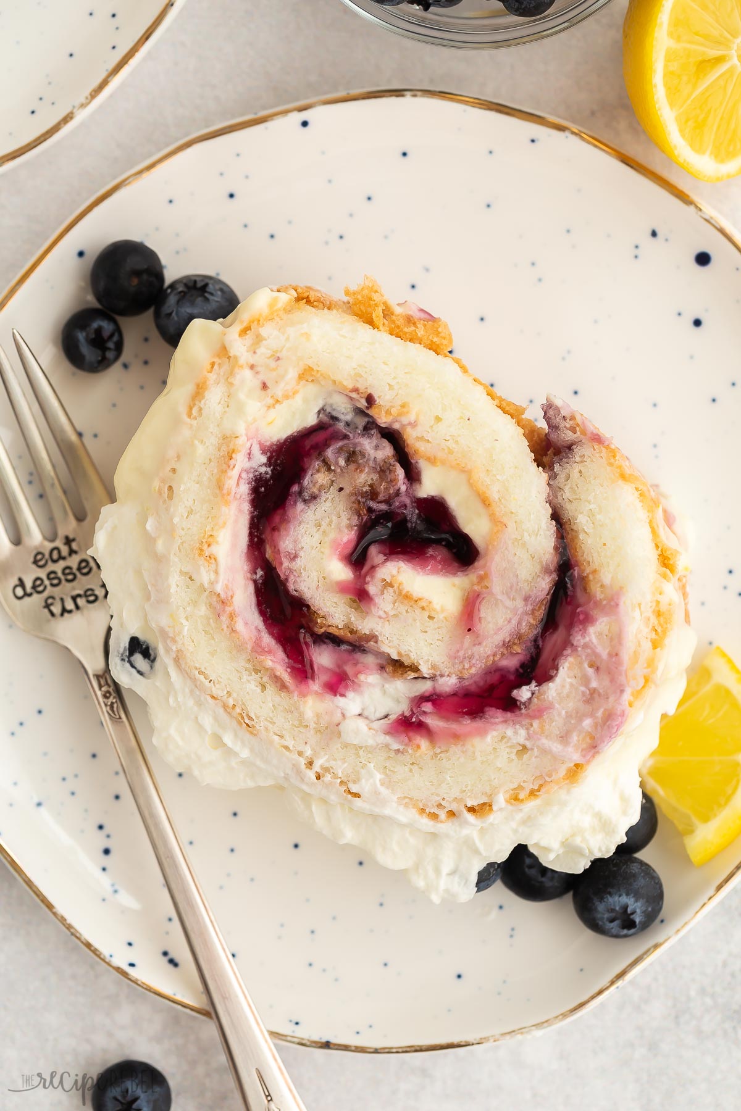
The fresh blueberry near (619, 897): less than 0.5 m from camera? (Y/N)
Y.
Can you estimate how far the blueberry cluster near (598, 887) is from the spot at (529, 885)?
Approximately 0.013 m.
How far does the blueberry cluster near (598, 887) lie from the point of view of this shot?
Approximately 0.236 m.
distance camera the fork tine near (63, 432)
Approximately 0.232 m.
Report the depth value at the spot at (133, 736).
Approximately 0.235 m.
Taking depth into account, what's the distance between the fork tine near (63, 432) and the fresh blueberry near (619, 897)?
Approximately 0.134 m.
Find the depth of the swirled cake roll.
Approximately 0.209 m.
